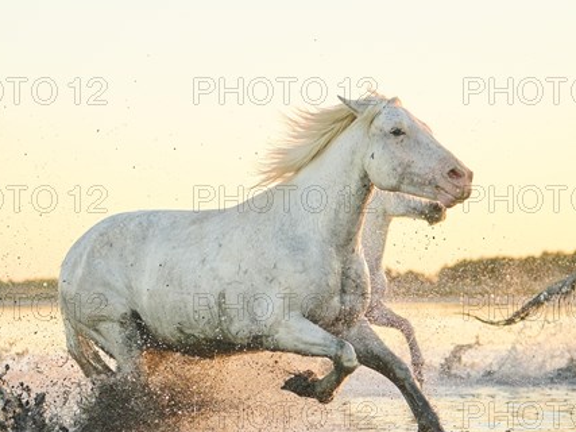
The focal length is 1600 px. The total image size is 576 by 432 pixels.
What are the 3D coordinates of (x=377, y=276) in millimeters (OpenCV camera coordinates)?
(851, 574, 15252)

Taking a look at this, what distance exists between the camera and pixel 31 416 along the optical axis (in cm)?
1077

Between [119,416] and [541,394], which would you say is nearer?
[119,416]

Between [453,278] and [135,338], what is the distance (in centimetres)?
1824

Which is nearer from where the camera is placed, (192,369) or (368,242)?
(192,369)

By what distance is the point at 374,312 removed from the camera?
50.6 feet

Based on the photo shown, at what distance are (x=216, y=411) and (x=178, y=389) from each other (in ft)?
1.01

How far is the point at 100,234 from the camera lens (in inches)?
430

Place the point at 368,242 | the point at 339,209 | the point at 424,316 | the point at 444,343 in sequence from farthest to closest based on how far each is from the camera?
1. the point at 424,316
2. the point at 444,343
3. the point at 368,242
4. the point at 339,209

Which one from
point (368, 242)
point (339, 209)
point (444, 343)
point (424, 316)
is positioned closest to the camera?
point (339, 209)

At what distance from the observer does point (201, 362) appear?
1085 centimetres

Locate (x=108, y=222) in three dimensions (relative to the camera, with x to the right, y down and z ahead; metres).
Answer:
(-1.23, 0.04, 10.99)

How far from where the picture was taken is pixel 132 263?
10680mm

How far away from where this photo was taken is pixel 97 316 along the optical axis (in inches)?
428

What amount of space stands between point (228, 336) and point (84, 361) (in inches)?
64.8

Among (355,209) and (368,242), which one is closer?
(355,209)

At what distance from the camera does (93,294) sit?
428 inches

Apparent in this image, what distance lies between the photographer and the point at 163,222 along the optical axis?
1068cm

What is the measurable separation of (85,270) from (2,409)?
1.10 m

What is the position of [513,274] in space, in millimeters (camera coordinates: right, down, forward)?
(3510, 914, 24822)

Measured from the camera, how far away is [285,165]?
33.8ft

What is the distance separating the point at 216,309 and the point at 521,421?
370 centimetres

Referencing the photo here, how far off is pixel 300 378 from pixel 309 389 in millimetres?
88
